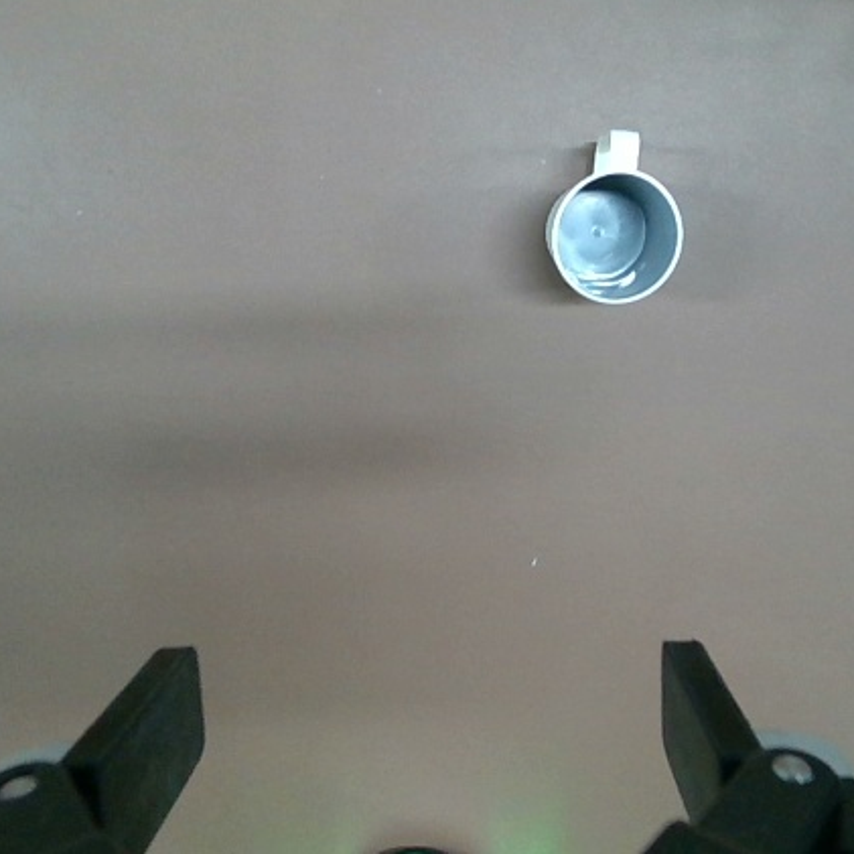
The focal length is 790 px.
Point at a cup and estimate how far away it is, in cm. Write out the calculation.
Position in the image: (613, 234)
Endpoints: (585, 178), (648, 294)
Apparent size = √((648 − 585)² + (294 − 178)²) = 132 px
Actual size ≈ 9.6 cm
Depth = focal length × actual size / apparent size = 790 × 9.6 / 132 = 57.5 cm
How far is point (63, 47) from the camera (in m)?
0.559
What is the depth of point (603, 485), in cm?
62.1
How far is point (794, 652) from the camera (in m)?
0.649
